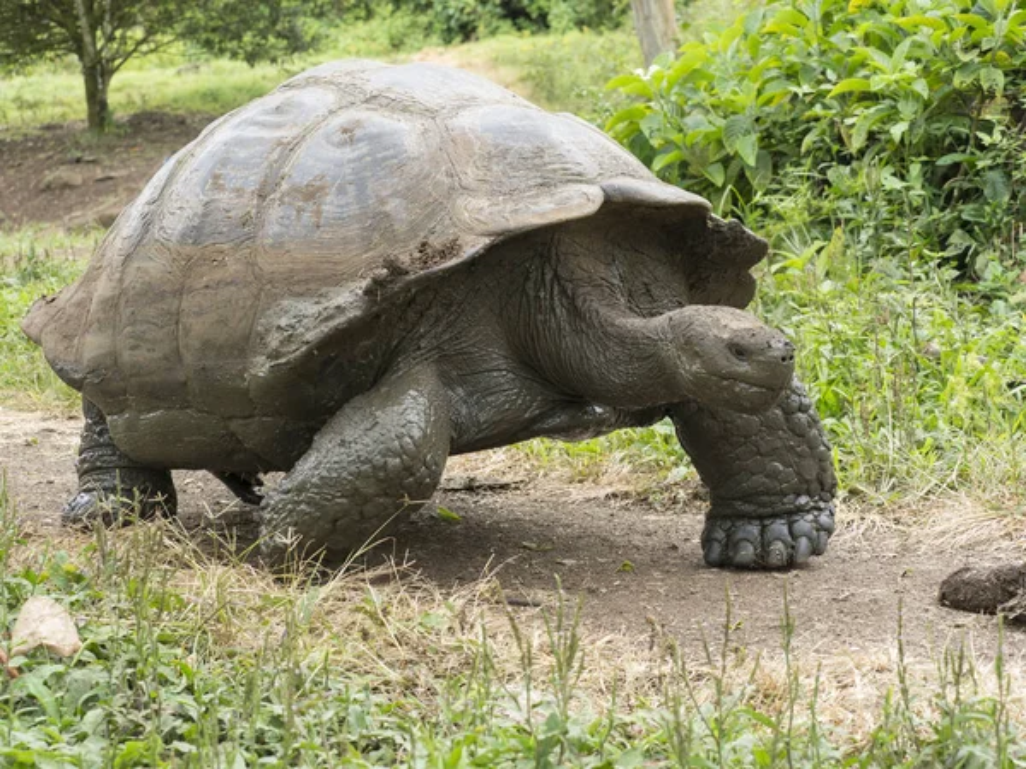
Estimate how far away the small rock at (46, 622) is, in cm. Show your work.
Edge pixels: (10, 641), (81, 641)
Physical size ≈ 14.5 cm
Size in pixels = 81 - 10 = 71 px
Focal length ≈ 1490 px
Depth = focal length * physical size / size in pixels = 1490 * 14.5 / 71 = 304.3 cm
